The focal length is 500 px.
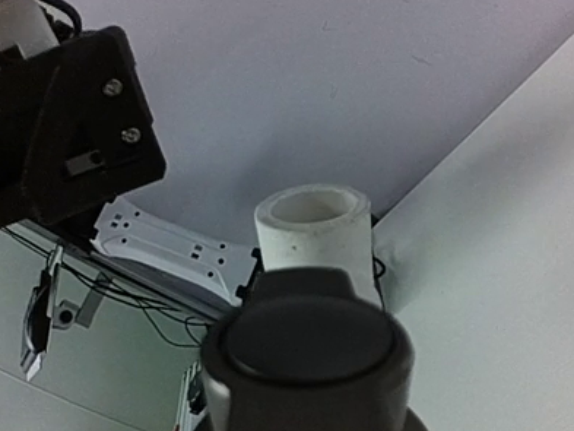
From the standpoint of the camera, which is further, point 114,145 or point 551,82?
point 551,82

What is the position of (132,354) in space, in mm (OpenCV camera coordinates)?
(-499, 430, 1511)

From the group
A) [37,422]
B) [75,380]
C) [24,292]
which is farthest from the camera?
[37,422]

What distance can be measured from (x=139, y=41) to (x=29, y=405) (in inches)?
66.24

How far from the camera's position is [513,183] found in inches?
19.99

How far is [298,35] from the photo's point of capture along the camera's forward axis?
1.926 ft

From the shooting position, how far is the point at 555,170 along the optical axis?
0.46 m

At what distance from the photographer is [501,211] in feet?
1.65

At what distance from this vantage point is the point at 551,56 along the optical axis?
55.3 centimetres

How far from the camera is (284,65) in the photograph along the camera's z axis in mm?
609

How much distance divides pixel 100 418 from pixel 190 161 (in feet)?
4.82

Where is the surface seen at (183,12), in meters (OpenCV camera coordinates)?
(-0.128, -0.246, 0.571)

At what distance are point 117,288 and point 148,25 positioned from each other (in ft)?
1.50

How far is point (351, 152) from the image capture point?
0.68m

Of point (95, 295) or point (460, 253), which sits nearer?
point (460, 253)

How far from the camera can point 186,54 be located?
1.980 feet

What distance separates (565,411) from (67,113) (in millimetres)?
375

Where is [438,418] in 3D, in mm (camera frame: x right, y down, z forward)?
(141, 190, 430)

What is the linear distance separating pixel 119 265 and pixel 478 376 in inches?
23.02

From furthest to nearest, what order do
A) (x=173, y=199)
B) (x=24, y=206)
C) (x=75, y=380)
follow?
(x=75, y=380) → (x=173, y=199) → (x=24, y=206)

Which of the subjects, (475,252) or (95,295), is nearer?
(475,252)

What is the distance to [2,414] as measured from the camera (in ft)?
5.81

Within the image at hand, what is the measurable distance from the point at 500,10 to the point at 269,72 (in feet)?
0.97
